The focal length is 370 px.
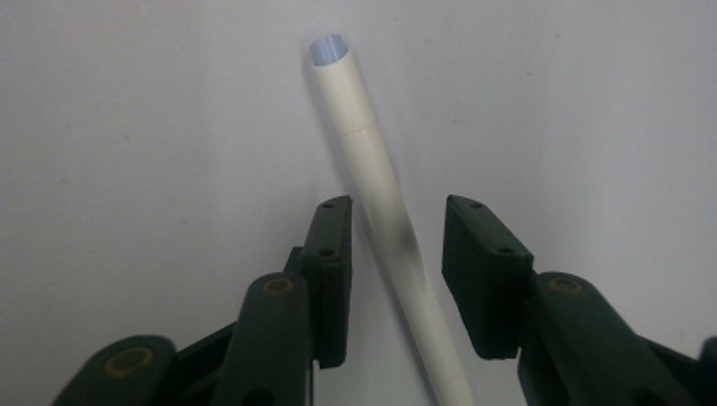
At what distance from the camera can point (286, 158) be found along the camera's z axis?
11.9 cm

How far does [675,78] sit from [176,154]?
0.601ft

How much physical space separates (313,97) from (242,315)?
78 millimetres

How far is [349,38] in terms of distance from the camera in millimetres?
117

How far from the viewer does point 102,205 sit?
0.11 meters

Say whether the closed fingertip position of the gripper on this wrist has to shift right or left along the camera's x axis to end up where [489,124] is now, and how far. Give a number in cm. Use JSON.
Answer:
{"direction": "right", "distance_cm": 3.8}

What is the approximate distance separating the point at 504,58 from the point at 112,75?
0.410 feet

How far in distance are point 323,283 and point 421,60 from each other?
0.09 metres

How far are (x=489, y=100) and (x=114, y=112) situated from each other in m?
0.12

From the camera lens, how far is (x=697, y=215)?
153 mm

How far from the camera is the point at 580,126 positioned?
13.6 centimetres

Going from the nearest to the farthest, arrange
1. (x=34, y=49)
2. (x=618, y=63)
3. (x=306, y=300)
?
(x=306, y=300), (x=34, y=49), (x=618, y=63)

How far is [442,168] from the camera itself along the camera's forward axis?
129 mm

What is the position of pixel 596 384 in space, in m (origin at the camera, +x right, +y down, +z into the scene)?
(0.030, 0.023, 0.047)

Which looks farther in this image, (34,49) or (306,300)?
(34,49)

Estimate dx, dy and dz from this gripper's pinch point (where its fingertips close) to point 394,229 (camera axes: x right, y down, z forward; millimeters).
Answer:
(3, 2, 5)

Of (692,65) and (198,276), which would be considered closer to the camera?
(198,276)

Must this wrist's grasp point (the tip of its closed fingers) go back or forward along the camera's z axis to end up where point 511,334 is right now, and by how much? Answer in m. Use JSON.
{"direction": "back", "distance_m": 0.038}

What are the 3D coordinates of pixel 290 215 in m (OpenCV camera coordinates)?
(-0.023, 0.004, 0.122)

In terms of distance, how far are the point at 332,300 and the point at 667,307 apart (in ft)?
0.55

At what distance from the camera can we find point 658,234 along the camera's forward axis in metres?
0.15

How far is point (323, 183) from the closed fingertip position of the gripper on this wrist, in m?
0.03

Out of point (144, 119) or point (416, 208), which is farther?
point (416, 208)

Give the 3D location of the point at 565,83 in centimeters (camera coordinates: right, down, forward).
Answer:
(7.5, -4.3, 13.3)

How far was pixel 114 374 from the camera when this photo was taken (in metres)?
0.05

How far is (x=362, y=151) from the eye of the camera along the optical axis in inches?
4.40

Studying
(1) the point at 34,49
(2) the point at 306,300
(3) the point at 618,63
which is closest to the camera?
(2) the point at 306,300
